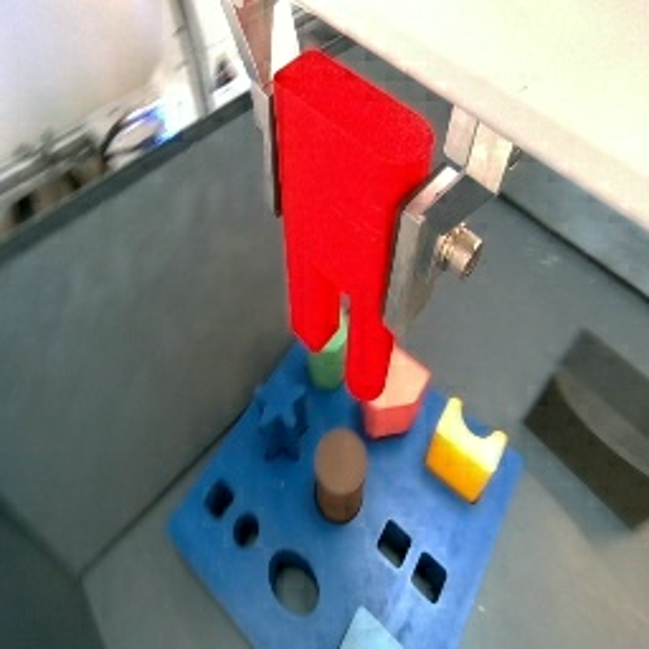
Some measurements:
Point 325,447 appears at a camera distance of 0.314 metres.
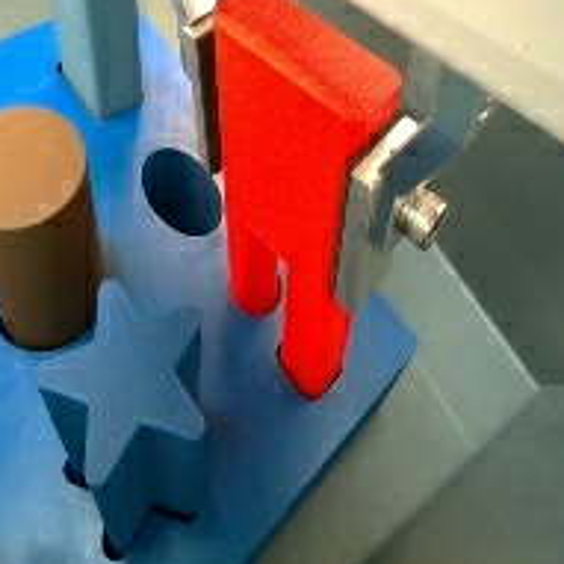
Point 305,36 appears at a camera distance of 0.116 metres.
